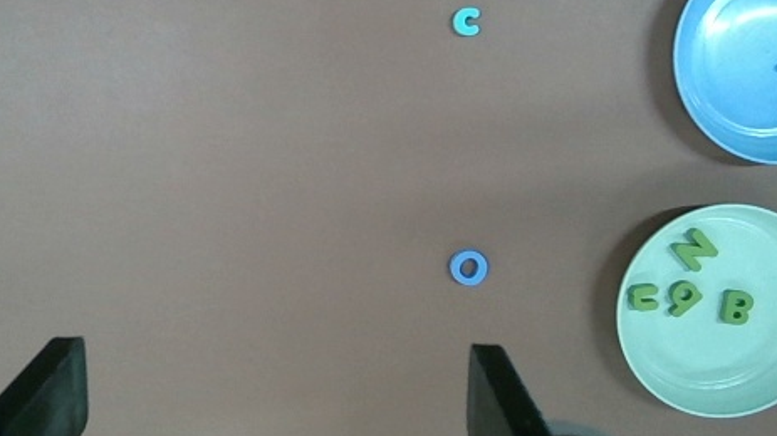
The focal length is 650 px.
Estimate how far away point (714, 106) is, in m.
0.58
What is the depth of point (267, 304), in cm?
60.6
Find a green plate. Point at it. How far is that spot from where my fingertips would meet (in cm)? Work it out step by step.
Where the fingertips would meet: at (278, 375), depth ≈ 16.4 cm
Green plate: at (722, 344), depth ≈ 59.9 cm
Forward = object depth − fingertip depth = 59.9 − 16.4 = 43.5 cm
Right of the fingertips ≈ 38.5 cm
Down from the fingertips ≈ 13.8 cm
Total distance = √(forward² + right² + down²) = √(43.5² + 38.5² + 13.8²) = 59.7 cm
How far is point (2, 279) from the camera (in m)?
0.60
